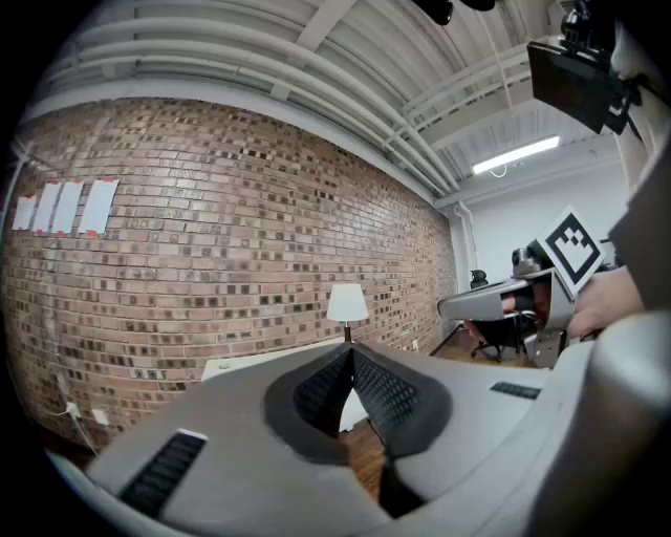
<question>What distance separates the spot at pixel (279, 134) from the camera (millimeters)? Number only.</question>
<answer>878</answer>
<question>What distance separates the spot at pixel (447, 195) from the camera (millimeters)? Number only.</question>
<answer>2191</answer>
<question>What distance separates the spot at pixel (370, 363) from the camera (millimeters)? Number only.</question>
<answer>82</answer>
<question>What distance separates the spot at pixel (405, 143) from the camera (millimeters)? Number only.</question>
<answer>1262</answer>
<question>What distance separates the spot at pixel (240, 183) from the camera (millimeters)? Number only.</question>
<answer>725</answer>
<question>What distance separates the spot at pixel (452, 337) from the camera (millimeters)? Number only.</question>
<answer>2260</answer>
